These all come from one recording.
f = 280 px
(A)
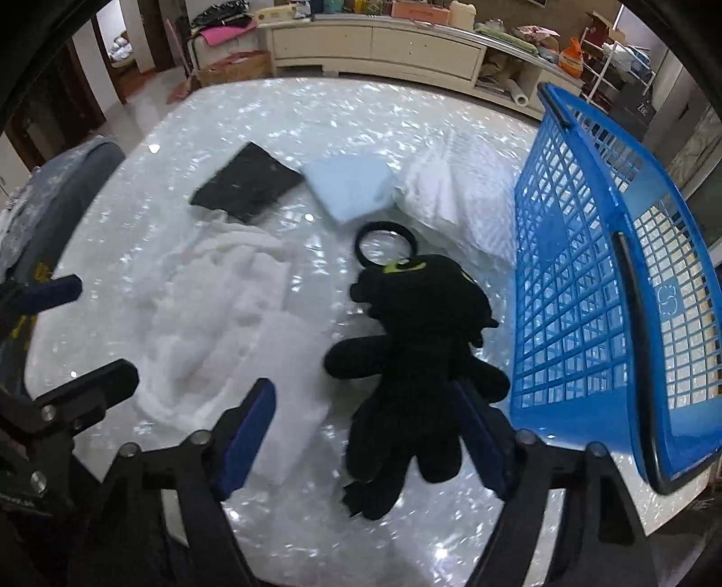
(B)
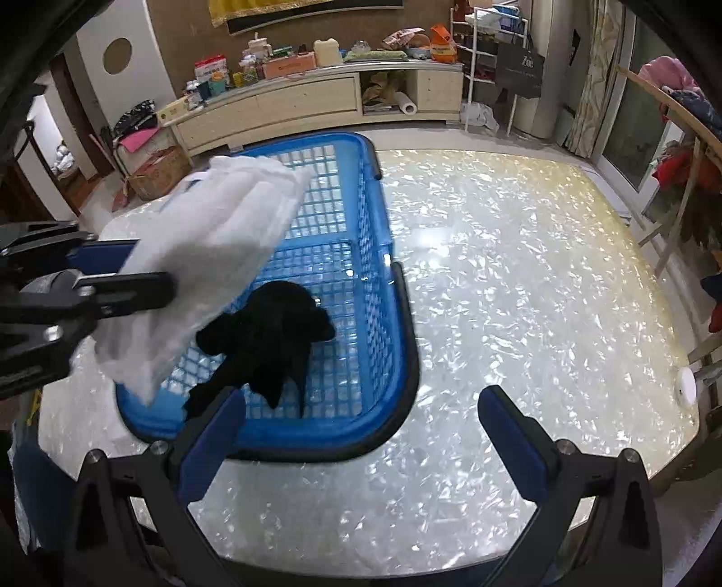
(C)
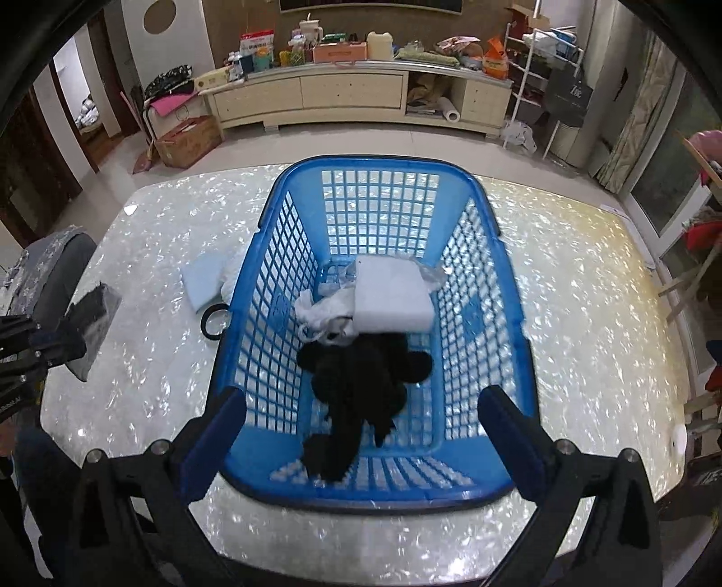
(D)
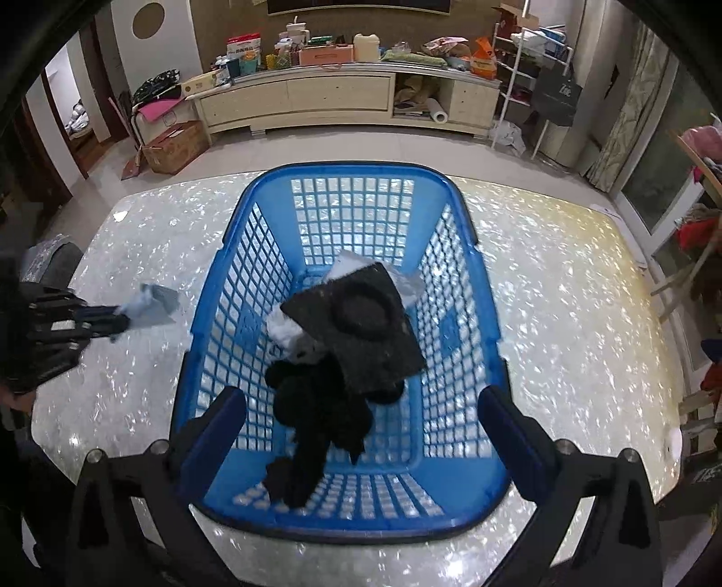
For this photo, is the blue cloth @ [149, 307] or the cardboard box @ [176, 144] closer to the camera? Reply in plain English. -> For the blue cloth @ [149, 307] versus the cardboard box @ [176, 144], closer to the camera is the blue cloth.
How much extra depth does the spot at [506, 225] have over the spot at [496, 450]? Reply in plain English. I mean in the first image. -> Measured from the camera, the spot at [506, 225] sits behind the spot at [496, 450] by 10.0 centimetres.
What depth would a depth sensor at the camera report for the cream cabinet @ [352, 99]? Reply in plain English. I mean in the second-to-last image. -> The z-distance from the camera to the cream cabinet @ [352, 99] is 118.8 centimetres.
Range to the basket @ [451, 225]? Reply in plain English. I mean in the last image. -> The depth of the basket @ [451, 225] is 20.8 centimetres.
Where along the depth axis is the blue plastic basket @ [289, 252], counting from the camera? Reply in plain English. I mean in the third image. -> The distance from the camera to the blue plastic basket @ [289, 252] comes out to 23.4 centimetres.
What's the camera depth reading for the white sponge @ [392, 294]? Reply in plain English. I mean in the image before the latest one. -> Along the camera's viewing axis, the white sponge @ [392, 294] is 20.6 centimetres out.
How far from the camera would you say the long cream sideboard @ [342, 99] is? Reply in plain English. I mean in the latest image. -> From the lens, the long cream sideboard @ [342, 99] is about 117.3 centimetres away.
